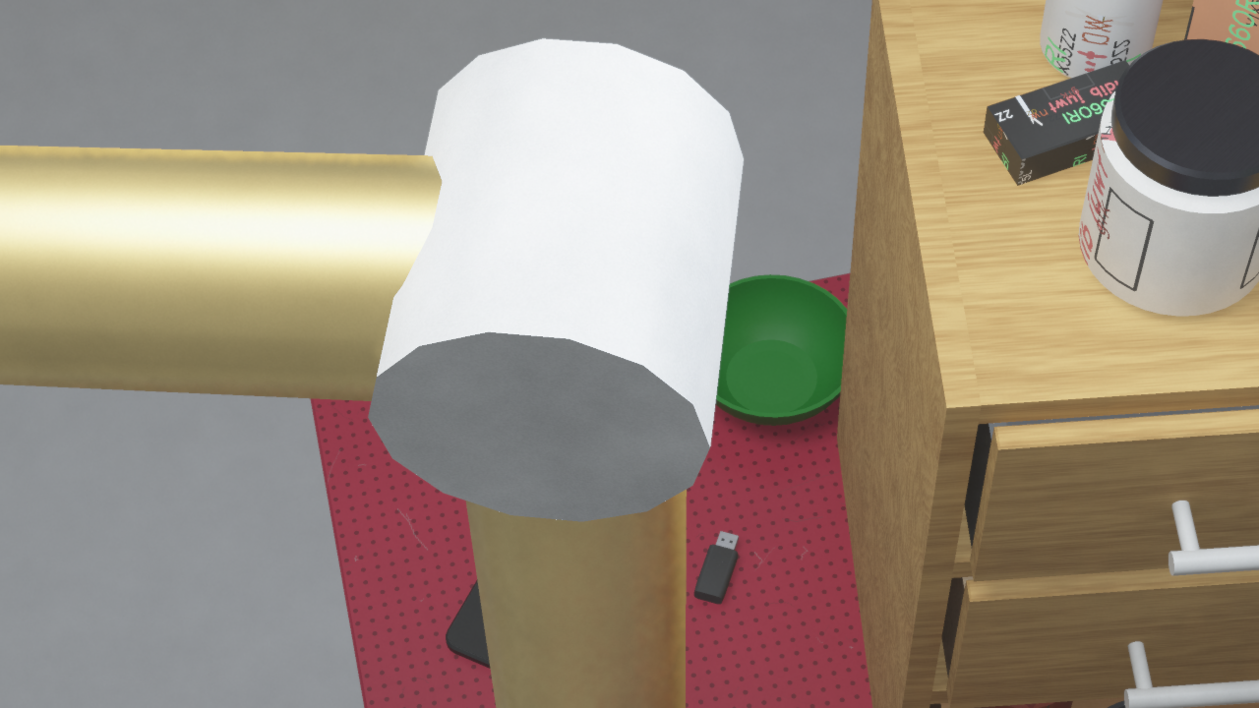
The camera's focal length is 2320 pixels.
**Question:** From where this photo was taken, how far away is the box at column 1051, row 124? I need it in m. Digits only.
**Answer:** 1.06

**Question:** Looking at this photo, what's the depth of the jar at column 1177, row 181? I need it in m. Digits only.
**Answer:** 0.95

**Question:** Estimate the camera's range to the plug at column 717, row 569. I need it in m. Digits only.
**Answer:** 1.44

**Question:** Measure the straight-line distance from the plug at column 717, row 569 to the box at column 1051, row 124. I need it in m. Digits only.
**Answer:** 0.46

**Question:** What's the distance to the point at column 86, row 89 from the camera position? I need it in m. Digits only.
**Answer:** 2.57

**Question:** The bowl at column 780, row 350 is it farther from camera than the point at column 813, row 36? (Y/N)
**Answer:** N.

